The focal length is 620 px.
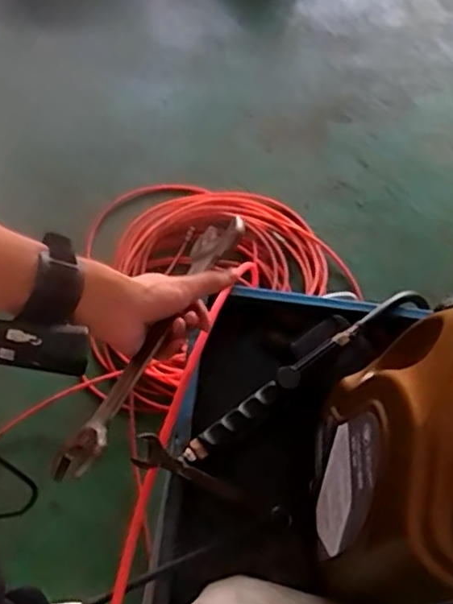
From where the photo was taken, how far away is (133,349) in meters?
0.513

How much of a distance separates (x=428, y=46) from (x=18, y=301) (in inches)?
76.78

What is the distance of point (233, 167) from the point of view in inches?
72.72

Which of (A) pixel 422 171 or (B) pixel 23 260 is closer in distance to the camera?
(B) pixel 23 260

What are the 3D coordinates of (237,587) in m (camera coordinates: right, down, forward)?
(0.009, 0.260, 0.569)

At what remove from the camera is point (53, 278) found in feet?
1.500

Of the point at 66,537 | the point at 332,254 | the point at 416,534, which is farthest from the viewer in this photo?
the point at 332,254

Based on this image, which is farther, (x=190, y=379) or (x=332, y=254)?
(x=332, y=254)

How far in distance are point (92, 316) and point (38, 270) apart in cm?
5.9

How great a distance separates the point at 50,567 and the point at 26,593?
0.399 ft

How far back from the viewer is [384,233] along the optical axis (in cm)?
168.9

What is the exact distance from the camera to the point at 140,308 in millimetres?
500

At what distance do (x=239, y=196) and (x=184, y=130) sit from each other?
14.66 inches

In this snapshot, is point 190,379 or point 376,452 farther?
point 190,379

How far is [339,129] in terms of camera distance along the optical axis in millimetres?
1778

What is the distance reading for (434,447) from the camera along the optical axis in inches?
16.08

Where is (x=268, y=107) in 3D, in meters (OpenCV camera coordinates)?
(0.118, -0.562, 1.824)

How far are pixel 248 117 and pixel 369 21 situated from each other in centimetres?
63.3

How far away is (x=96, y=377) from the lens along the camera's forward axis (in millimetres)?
1390

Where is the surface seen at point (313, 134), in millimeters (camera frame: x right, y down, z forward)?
(240, -467, 1776)

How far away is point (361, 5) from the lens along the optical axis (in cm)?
215.1

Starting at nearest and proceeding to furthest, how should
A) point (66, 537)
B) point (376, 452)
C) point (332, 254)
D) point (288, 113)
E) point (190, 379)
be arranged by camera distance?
point (376, 452)
point (190, 379)
point (66, 537)
point (332, 254)
point (288, 113)

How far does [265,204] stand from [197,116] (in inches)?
16.93
